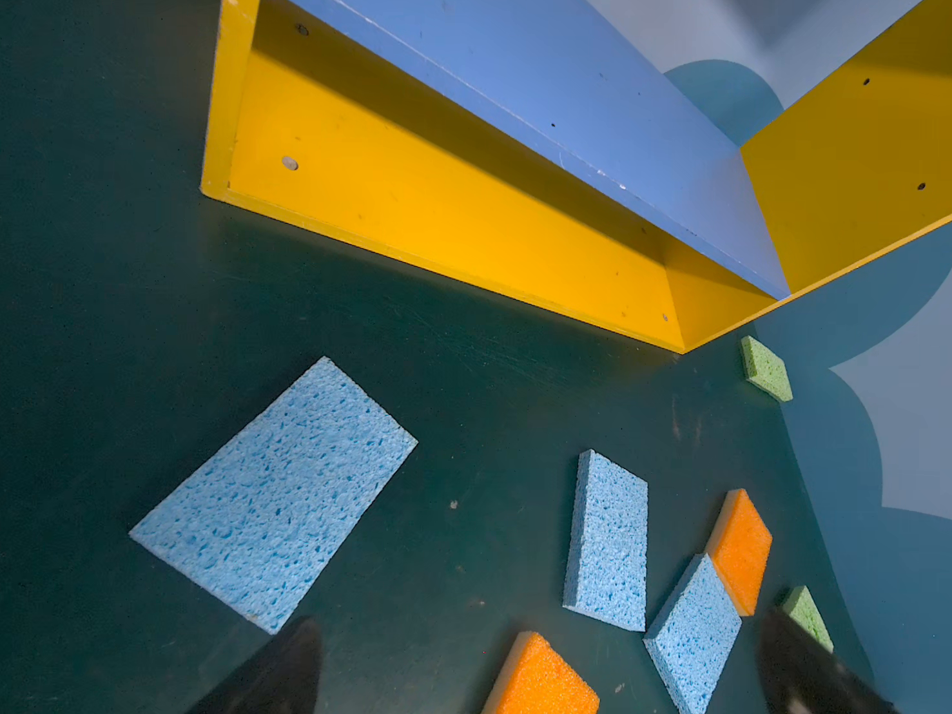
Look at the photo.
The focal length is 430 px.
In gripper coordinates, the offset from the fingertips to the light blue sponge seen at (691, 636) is 14 cm to the right, 27 cm down and 18 cm forward.
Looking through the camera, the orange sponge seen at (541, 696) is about 27 cm away.
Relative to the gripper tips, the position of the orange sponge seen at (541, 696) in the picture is lower.
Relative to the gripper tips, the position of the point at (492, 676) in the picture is lower.
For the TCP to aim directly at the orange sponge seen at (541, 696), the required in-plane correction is 0 cm to the right and 20 cm down.
